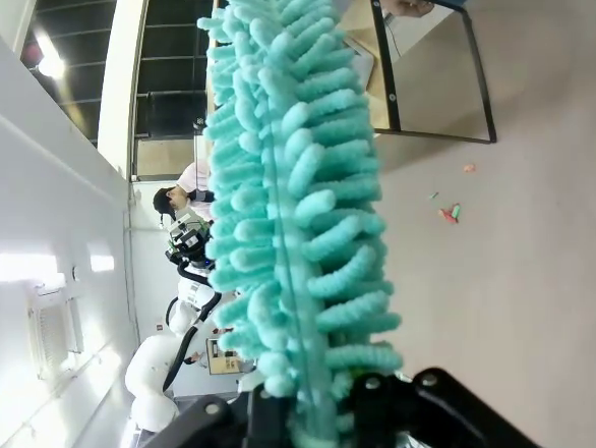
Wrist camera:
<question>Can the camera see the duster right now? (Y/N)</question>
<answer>Y</answer>
